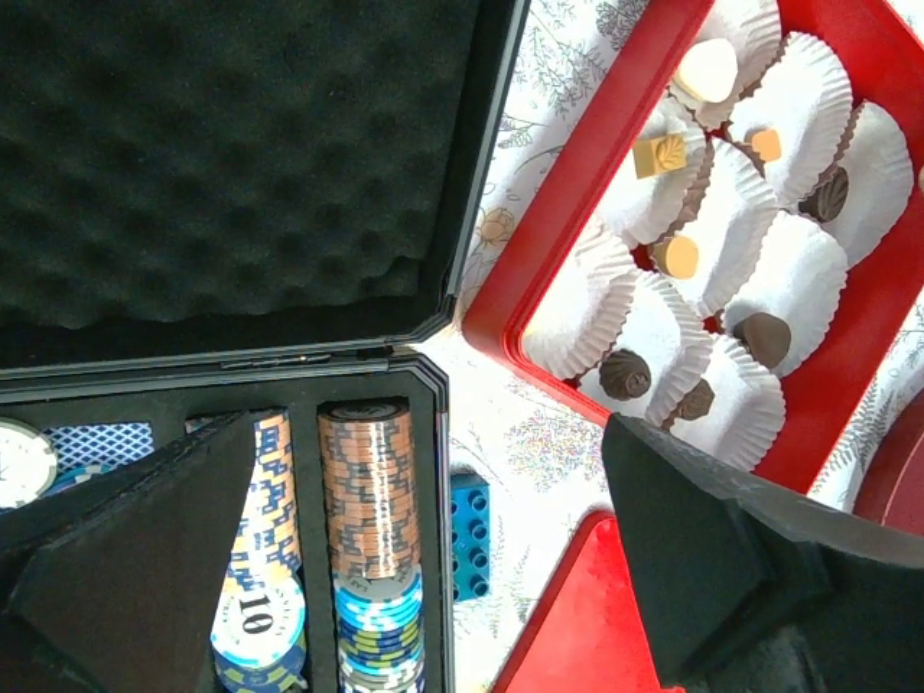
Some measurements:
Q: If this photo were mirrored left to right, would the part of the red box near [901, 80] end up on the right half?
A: no
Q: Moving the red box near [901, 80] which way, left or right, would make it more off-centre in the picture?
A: right
